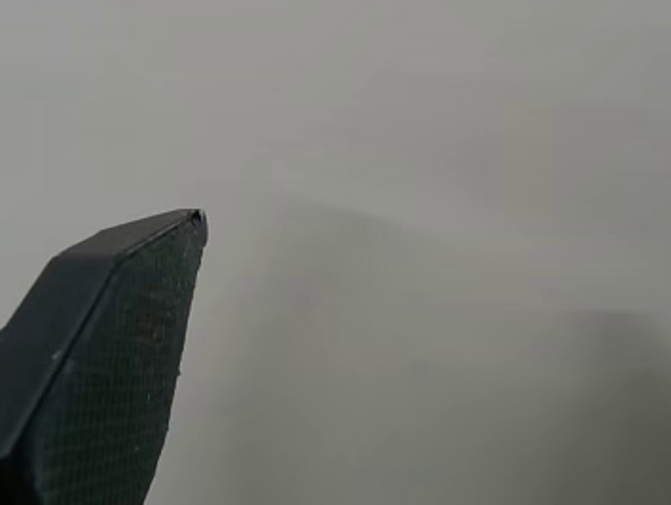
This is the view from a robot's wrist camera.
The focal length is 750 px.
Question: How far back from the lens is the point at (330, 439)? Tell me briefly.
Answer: About 10.1 cm from the camera.

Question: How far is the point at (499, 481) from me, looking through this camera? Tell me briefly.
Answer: The depth is 9.4 cm.

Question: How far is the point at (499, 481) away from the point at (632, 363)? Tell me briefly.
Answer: 2.5 cm or so.

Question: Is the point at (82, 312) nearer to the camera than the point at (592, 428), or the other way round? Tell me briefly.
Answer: The closer one is the point at (82, 312).

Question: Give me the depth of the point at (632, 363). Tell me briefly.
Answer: The camera is 10.0 cm from the point at (632, 363).

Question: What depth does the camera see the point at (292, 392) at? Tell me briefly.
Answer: About 10.7 cm.

